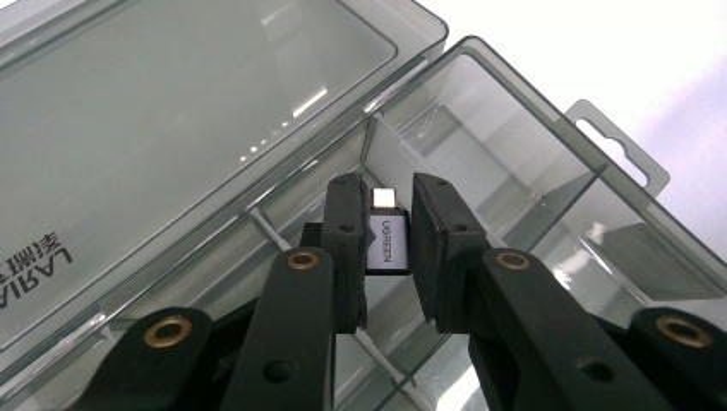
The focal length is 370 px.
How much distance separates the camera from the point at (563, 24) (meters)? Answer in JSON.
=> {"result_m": 0.191}
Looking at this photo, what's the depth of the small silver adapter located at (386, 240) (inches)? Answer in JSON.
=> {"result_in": 3.9}
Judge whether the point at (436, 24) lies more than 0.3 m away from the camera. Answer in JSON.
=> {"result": false}
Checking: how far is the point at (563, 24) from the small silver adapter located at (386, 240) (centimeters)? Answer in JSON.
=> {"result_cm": 16.8}
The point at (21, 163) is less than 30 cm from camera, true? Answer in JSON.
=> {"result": true}
